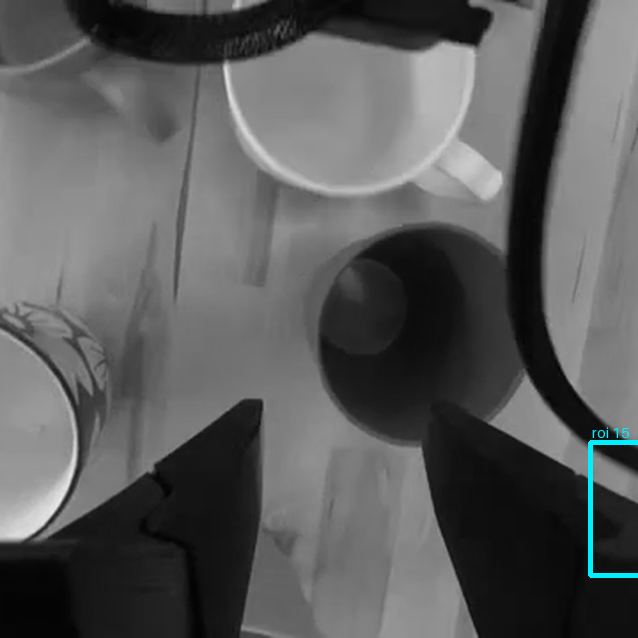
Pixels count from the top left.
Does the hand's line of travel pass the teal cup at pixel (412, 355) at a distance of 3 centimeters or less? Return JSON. {"answer": false}
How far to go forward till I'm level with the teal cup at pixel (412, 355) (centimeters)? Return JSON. {"answer_cm": 15.5}
